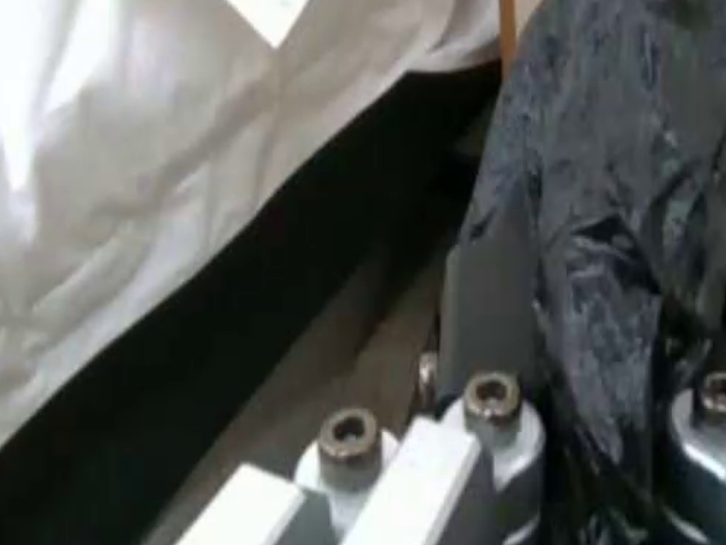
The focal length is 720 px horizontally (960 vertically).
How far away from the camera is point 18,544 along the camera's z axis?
1.229ft

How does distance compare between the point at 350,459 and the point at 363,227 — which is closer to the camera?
the point at 350,459

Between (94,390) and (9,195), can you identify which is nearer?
(9,195)

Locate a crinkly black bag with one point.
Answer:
(674, 71)

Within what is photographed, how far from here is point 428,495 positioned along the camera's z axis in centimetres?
8.1

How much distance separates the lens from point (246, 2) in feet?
0.902

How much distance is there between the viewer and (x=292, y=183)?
48.2cm

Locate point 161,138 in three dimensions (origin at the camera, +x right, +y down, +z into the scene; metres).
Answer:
(-0.086, -0.044, 0.331)

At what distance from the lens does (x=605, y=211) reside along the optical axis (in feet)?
0.335

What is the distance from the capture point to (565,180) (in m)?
0.108

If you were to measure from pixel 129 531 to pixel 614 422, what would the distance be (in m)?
0.400

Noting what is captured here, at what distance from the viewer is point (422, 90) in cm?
60.2

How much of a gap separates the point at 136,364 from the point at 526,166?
324mm

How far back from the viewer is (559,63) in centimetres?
12.4

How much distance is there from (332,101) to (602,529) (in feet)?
1.119

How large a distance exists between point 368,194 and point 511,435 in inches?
19.32

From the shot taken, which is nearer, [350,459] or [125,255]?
[350,459]

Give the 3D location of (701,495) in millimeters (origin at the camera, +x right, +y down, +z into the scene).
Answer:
(45, 22, 89)
